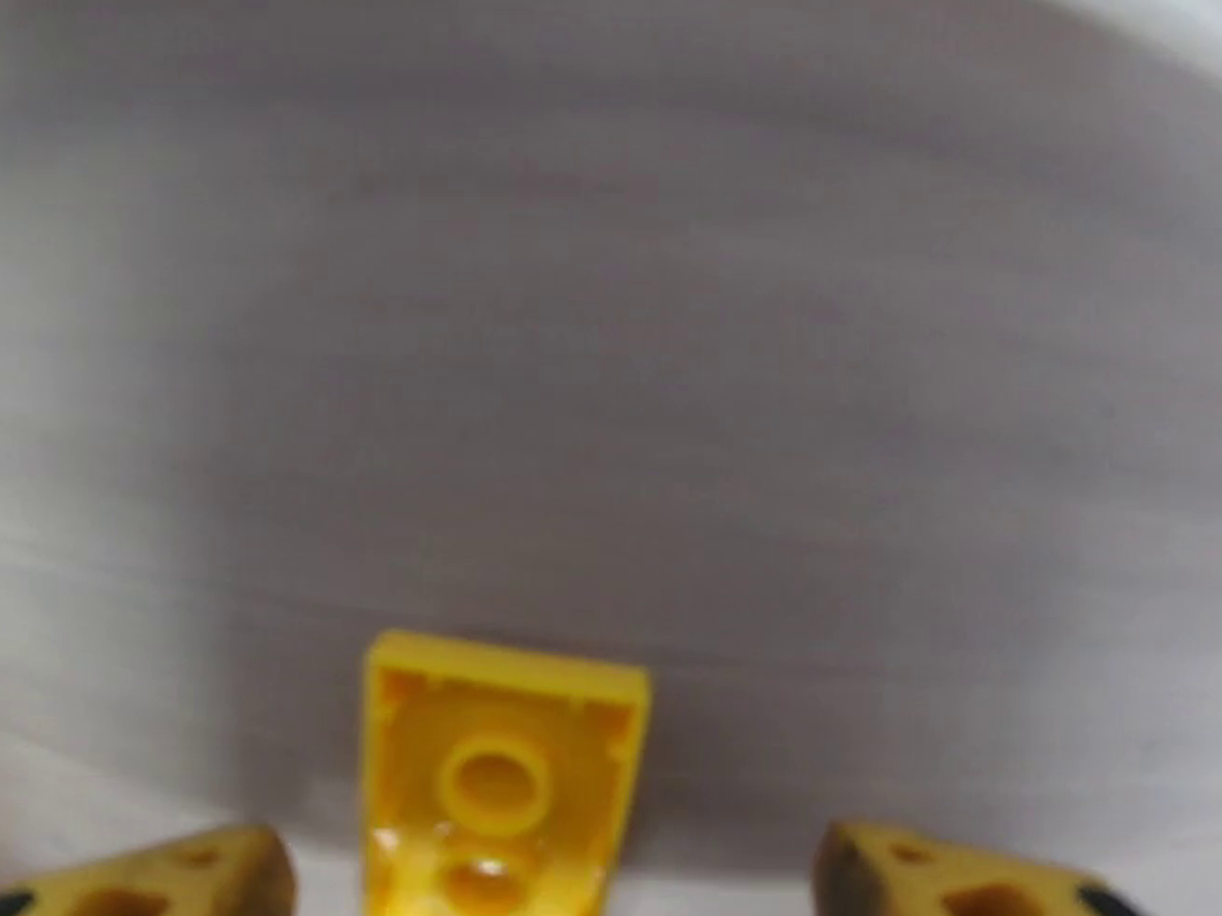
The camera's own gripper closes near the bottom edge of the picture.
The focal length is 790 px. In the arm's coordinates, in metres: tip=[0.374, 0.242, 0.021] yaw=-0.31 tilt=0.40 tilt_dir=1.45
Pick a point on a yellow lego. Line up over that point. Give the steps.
Yellow lego: at (504, 753)
Where the gripper would land: (578, 870)
Offset right in the picture ≈ -0.009 m
Offset up in the picture ≈ 0.017 m
Picture right, in the arm's axes = (cos(yaw), sin(yaw)) = (cos(-0.31), sin(-0.31)) = (0.952, -0.305)
Picture up, in the arm's axes = (-sin(yaw), cos(yaw)) = (0.305, 0.952)
Move = offset right × picture right + offset up × picture up = -0.009 × (0.952, -0.305) + 0.017 × (0.305, 0.952) = (-0.003, 0.019) m
New position = tip + move = (0.374, 0.242) + (-0.003, 0.019) = (0.371, 0.261) m
Length of the move = √((-0.003)² + 0.019²) = 0.019 m
Lined up before the move (within 0.02 m)? 0.019 < 0.02, so yes
